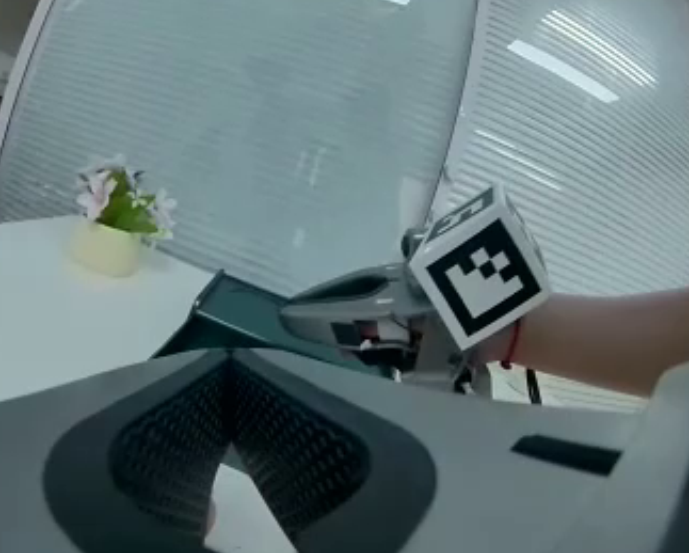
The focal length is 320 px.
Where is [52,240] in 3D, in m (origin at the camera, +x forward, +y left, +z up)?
(0.425, 0.517, 0.037)

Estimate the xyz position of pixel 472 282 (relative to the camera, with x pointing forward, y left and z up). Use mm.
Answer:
(202, -77, -5)

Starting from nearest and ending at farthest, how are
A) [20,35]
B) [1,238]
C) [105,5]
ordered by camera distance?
[1,238], [105,5], [20,35]

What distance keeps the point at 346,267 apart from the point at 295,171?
0.239 m

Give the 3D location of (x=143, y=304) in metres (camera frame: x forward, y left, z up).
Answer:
(0.423, 0.289, -0.055)

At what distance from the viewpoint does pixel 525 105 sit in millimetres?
716

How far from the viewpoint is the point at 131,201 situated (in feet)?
1.301

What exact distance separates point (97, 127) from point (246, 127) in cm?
38.5

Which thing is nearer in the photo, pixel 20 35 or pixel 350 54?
pixel 350 54

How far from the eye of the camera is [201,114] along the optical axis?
595mm

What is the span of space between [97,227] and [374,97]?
0.614 metres

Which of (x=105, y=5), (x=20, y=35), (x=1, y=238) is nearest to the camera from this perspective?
(x=1, y=238)

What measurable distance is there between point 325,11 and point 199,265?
0.662 meters

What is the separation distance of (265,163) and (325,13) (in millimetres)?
379

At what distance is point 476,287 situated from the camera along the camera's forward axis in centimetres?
20.3

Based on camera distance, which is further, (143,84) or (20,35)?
(20,35)

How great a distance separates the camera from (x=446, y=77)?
2.169ft

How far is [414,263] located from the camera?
0.672ft

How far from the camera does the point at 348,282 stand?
301mm

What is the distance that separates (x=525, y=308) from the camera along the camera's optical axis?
0.665 feet

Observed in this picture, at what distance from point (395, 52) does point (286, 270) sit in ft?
1.805

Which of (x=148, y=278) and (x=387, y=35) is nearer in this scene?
(x=148, y=278)

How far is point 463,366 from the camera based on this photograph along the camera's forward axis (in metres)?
0.262
